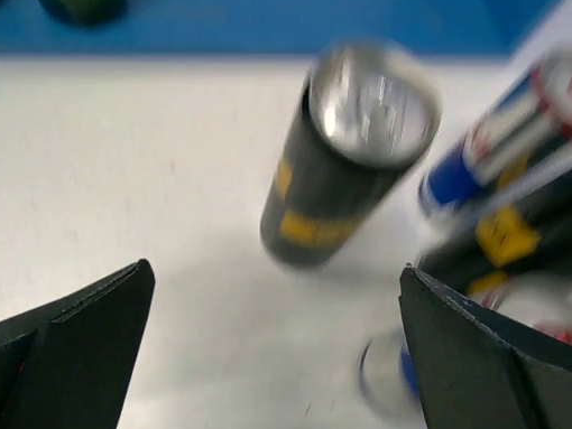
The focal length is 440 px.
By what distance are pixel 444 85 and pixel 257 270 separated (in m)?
0.247

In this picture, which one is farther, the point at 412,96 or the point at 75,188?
the point at 75,188

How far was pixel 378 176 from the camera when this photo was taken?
0.546 ft

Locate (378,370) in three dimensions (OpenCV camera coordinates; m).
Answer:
(0.058, 0.098, 0.272)

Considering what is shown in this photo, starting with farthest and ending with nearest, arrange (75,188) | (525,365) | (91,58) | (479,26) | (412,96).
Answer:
(479,26)
(91,58)
(75,188)
(412,96)
(525,365)

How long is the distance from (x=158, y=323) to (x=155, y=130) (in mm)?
135

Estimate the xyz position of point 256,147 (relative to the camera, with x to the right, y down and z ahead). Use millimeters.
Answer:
(-22, -49, 322)

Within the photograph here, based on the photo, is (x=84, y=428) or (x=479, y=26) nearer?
(x=84, y=428)

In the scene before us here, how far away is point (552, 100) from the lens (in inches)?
8.43

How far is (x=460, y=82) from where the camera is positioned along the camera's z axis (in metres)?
0.400

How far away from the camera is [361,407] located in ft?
0.857

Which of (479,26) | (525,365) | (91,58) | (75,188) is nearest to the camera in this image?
(525,365)

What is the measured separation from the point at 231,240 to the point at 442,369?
7.79 inches

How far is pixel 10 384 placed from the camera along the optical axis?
0.076m

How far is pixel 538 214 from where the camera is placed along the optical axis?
20.5 cm

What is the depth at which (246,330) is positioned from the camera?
0.871 ft

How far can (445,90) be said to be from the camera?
39.1 centimetres

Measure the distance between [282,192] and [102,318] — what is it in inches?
4.64

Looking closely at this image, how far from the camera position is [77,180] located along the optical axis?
0.927ft

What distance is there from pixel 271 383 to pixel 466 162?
0.590ft

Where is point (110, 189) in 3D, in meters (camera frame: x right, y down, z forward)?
(-0.113, -0.016, 0.285)

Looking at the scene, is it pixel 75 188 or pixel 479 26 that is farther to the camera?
pixel 479 26

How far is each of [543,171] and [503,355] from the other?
0.674 ft
